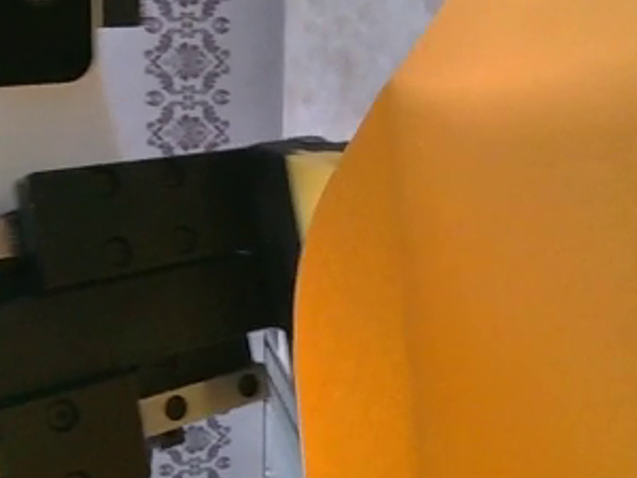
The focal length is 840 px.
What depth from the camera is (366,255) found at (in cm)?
16.4

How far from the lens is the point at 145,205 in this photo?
0.180 meters

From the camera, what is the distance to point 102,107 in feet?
0.605

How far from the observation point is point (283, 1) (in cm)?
69.8

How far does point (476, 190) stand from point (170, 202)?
6.6cm

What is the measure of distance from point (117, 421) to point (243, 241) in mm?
49

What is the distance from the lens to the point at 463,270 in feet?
0.551

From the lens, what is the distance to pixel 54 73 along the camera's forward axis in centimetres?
17.5

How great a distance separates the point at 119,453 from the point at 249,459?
2.196ft

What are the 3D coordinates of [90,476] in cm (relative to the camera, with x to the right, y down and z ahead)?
(-4.7, 4.9, 17.2)

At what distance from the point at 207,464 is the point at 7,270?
67.4cm

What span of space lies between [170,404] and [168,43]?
540 millimetres

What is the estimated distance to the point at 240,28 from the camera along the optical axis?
0.696 metres

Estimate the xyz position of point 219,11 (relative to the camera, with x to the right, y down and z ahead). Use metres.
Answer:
(-0.081, -0.187, 0.689)

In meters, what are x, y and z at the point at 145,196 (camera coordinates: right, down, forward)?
(-0.037, -0.009, 0.180)

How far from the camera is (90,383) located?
173mm

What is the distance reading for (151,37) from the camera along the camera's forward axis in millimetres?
681
